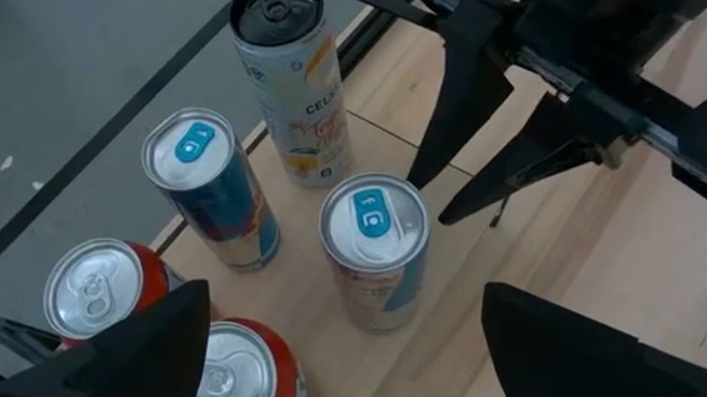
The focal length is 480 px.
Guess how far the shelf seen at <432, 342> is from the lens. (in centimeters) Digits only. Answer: 37.1
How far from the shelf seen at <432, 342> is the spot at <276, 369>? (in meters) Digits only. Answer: 0.192
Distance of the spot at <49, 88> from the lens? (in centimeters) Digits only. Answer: 170.4
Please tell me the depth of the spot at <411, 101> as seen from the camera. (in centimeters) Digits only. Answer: 48.2
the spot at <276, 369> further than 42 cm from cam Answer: no
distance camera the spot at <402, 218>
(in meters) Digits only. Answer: 0.224
